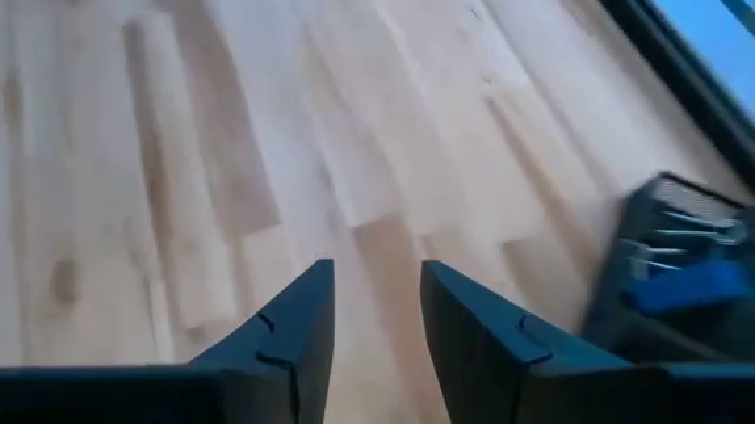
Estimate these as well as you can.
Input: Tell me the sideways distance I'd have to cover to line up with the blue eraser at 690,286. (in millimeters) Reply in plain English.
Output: The side-to-side move that centers the gripper on the blue eraser at 690,286 is 191mm to the right.
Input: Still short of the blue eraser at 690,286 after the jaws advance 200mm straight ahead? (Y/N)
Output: N
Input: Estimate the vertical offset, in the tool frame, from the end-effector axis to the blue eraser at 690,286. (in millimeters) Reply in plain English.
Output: Aligning the fingers with the blue eraser at 690,286, as seen in the wrist camera, takes a vertical move of 76mm down.
